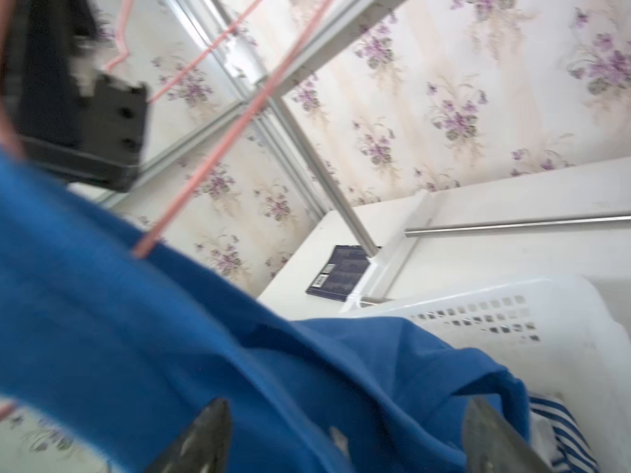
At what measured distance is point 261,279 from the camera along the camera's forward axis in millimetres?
931

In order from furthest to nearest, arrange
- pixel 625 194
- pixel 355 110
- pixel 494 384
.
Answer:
pixel 355 110, pixel 625 194, pixel 494 384

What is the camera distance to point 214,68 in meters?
0.87

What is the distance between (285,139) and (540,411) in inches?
33.54

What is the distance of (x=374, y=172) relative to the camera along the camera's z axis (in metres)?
0.80

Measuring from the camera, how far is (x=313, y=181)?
3.253 feet

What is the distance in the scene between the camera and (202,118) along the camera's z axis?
0.85m

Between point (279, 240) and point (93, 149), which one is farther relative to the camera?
point (279, 240)

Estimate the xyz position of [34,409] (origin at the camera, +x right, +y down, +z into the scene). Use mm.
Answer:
(-77, 44, 91)

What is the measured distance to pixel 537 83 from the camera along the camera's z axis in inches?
18.28

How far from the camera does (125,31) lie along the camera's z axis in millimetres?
762

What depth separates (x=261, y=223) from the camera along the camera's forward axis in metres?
0.94

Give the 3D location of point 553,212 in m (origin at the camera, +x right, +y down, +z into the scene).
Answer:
(0.353, -0.033, 0.423)

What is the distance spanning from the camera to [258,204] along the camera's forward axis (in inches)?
36.93

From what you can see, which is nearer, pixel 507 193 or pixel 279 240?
pixel 507 193

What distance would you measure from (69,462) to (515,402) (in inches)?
33.32

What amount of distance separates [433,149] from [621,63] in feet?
1.03

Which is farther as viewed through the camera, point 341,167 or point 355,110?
point 341,167

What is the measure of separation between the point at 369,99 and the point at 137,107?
59.7 cm

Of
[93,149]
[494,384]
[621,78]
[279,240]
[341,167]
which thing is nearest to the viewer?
[93,149]

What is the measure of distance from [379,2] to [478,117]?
26.2cm

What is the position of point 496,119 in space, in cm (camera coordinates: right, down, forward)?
(33.3, -20.0, 53.4)

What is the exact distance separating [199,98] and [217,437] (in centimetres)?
90.4
